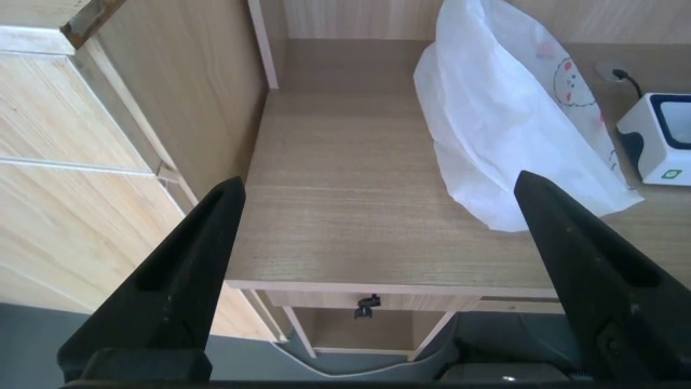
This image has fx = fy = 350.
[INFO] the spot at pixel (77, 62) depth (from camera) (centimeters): 25
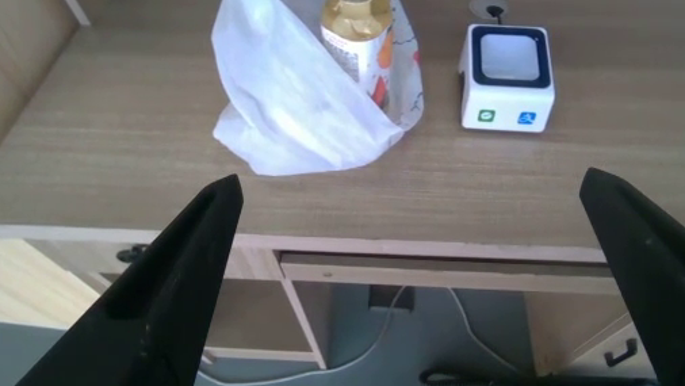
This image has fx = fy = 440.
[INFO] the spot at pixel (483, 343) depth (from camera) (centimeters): 108
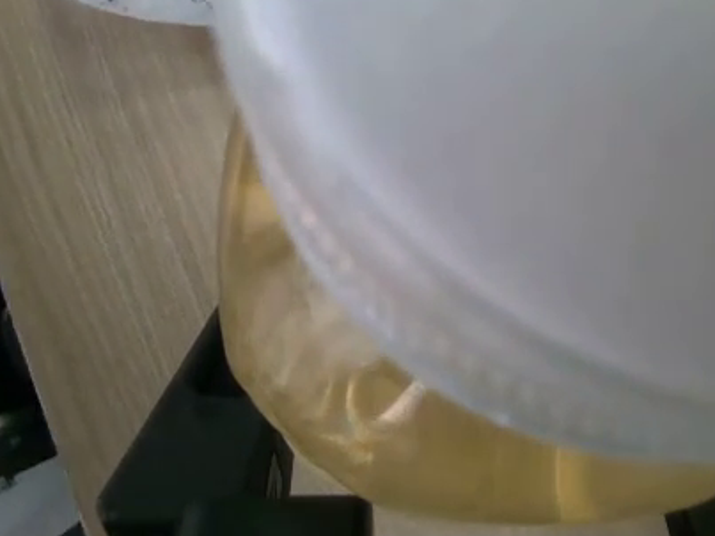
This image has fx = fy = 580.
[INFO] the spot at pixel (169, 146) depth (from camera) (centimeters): 34
